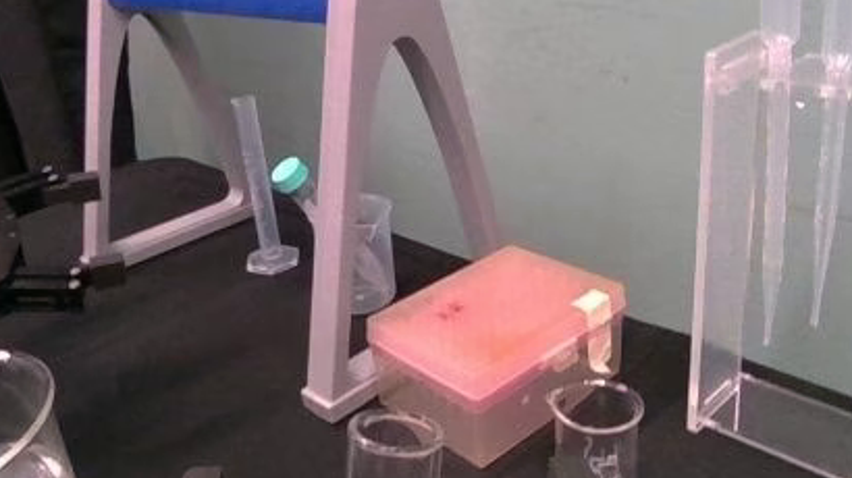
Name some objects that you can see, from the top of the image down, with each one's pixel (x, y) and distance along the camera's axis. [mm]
clear plastic beaker: [373, 281], 540 mm
pink plastic box: [478, 352], 397 mm

